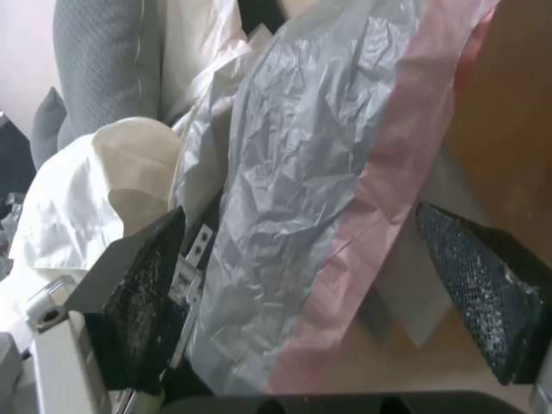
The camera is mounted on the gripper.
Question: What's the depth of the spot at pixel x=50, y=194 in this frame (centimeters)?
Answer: 35.4 cm

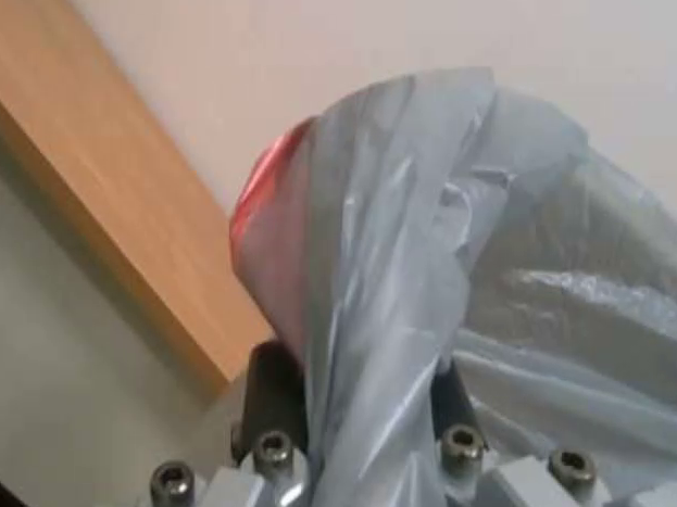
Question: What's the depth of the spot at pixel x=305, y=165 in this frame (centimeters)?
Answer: 13.3 cm

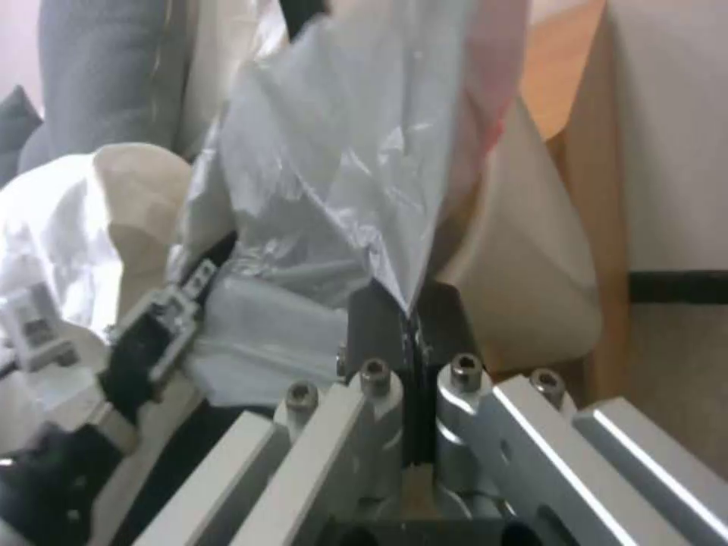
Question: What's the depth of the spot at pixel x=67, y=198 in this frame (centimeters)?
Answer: 35.7 cm

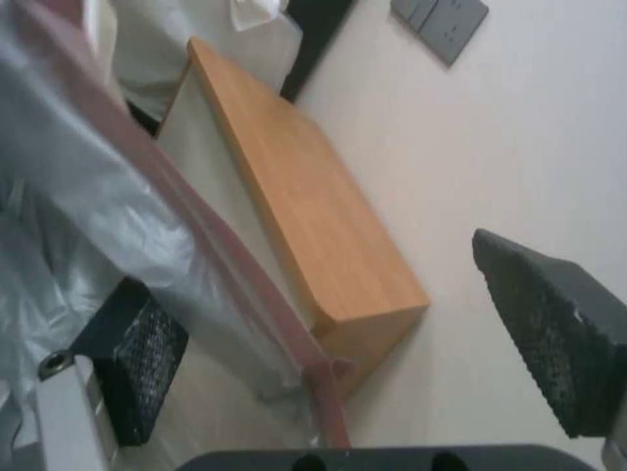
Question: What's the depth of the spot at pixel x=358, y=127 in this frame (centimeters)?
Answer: 66.5 cm

